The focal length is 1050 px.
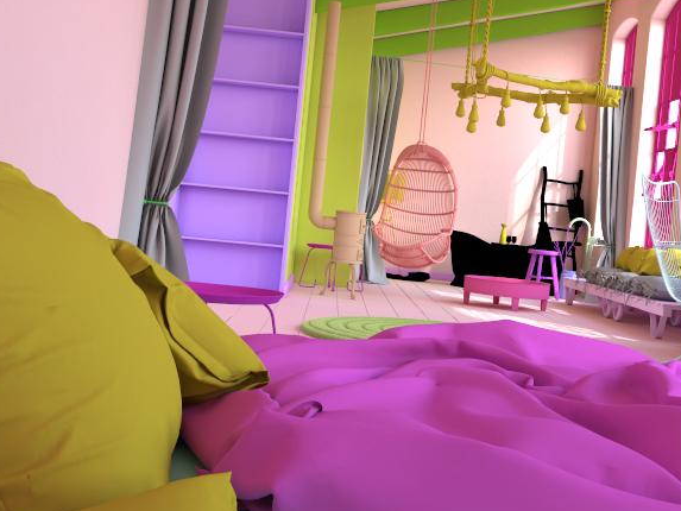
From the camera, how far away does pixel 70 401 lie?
165 centimetres

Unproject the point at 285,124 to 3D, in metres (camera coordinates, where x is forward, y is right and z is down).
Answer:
(9.53, -0.49, -1.19)

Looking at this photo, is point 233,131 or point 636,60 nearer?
point 233,131

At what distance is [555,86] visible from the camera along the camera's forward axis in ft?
32.9

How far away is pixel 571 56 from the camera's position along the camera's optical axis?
14.7 m

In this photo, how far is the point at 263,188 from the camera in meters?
9.56

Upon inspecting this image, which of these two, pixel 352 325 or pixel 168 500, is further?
pixel 352 325

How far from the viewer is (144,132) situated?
184 inches

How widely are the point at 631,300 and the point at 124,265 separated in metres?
7.85

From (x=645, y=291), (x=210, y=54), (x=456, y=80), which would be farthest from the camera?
(x=456, y=80)

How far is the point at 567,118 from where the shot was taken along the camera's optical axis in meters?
14.7

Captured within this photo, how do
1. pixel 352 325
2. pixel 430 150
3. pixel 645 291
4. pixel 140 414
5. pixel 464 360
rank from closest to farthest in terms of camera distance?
pixel 140 414 < pixel 464 360 < pixel 352 325 < pixel 645 291 < pixel 430 150

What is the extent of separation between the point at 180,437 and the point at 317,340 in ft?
2.21

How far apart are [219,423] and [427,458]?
0.62m

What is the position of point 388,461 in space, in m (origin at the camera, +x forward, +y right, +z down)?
(1.78, 0.08, 0.34)

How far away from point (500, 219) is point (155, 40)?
34.7 ft

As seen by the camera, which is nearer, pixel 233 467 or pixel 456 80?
pixel 233 467

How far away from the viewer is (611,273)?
10.7 metres

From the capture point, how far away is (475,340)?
317 cm

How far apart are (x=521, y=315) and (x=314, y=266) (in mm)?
2632

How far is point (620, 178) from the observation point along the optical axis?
12.8 meters

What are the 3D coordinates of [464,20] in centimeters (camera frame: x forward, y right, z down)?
(1251, 148, -282)

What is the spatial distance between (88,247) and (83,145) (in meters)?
1.95
